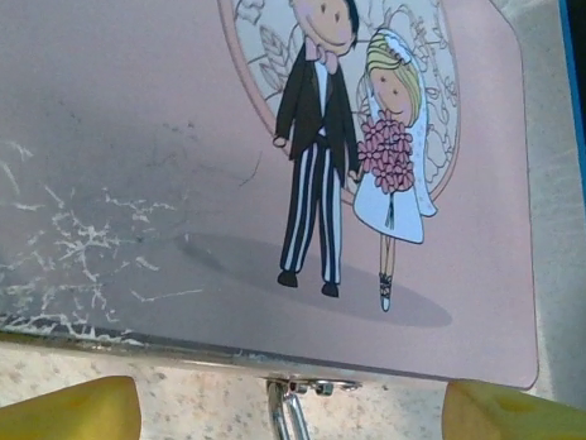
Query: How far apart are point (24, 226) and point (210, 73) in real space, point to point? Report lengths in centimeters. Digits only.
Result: 5.2
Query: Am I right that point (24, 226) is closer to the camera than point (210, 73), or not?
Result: Yep
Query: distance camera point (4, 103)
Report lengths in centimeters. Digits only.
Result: 7.8
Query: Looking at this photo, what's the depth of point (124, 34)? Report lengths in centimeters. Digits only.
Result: 9.5
